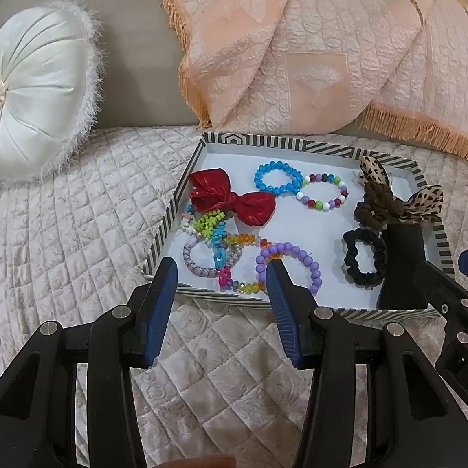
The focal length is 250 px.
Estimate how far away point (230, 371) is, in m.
0.19
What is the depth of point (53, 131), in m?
0.34
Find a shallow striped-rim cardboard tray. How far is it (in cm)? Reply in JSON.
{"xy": [295, 148], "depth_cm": 33.6}
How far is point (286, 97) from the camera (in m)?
0.36
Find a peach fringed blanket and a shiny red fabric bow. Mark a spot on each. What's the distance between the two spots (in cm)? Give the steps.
Peach fringed blanket: at (299, 36), depth: about 30.1 cm
Shiny red fabric bow: at (211, 194), depth: about 27.9 cm
Offset across the image: about 27.6 cm
Depth offset = 30.1 - 27.9 = 2.2 cm
Total distance = sqrt(offset across the image^2 + depth offset^2) = sqrt(27.6^2 + 2.2^2) = 27.7 cm
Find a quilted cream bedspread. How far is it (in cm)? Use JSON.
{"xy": [59, 249], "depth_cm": 28.8}
